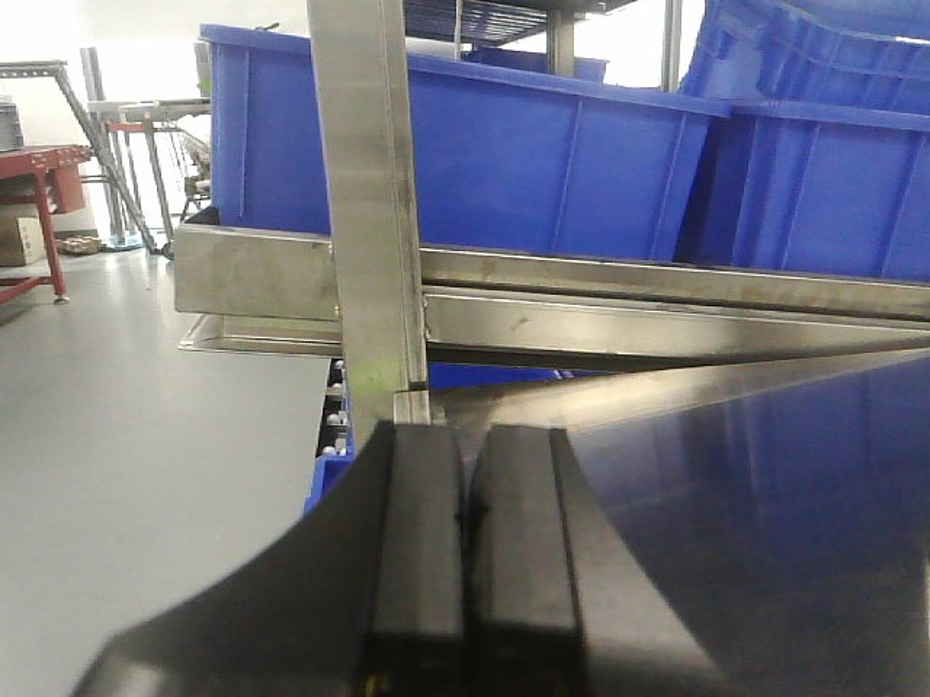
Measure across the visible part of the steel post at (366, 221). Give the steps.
Real size ~ 5.7 cm
Edge pixels: (332, 225), (415, 216)
Size in the image = sqrt((415 - 332)**2 + (225 - 216)**2) = 83 px
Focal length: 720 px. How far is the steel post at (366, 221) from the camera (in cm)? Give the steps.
Distance from the camera = focal length * real size / size in the image = 720 * 5.7 / 83 = 49.4 cm
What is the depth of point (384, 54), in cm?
45.5
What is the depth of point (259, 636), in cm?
6.3
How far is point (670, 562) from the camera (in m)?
0.34
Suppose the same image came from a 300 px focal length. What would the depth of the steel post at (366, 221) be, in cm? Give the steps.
Distance from the camera = focal length * real size / size in the image = 300 * 5.7 / 83 = 20.6 cm
